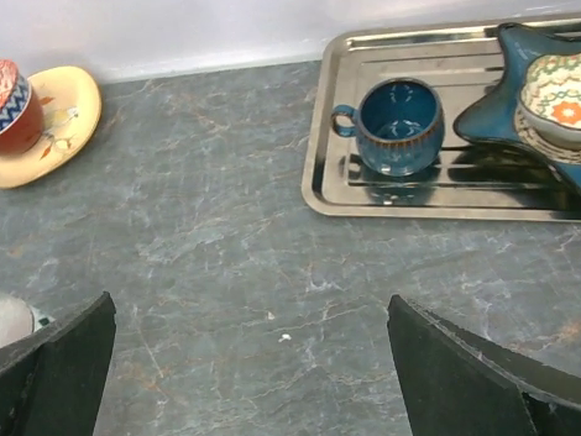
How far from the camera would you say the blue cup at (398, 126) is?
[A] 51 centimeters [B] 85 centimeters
A
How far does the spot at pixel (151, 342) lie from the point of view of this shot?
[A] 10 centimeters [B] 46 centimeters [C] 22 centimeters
B
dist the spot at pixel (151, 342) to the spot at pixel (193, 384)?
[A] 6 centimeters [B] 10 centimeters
A
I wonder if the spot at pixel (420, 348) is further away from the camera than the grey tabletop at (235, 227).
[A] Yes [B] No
B
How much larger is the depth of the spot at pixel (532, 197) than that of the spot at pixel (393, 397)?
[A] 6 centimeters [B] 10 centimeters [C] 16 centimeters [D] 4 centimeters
A
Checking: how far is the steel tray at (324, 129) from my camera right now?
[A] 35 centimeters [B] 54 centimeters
B
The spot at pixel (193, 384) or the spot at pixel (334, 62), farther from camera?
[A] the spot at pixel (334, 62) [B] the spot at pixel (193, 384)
A
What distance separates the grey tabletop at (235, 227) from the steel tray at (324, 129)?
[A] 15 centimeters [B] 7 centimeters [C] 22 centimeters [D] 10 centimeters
A
